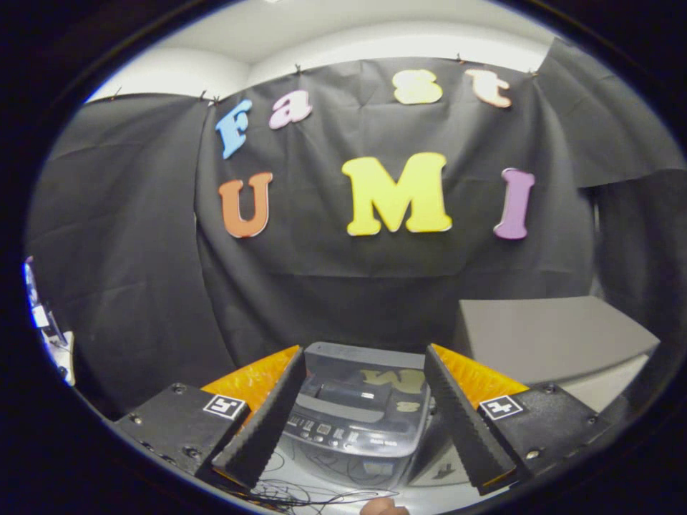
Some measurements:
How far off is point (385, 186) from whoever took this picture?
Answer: 76.5cm
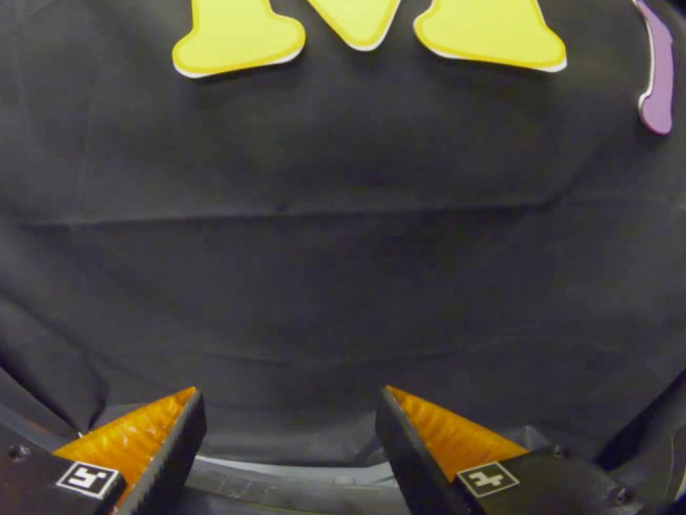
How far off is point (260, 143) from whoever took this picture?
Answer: 28.0cm
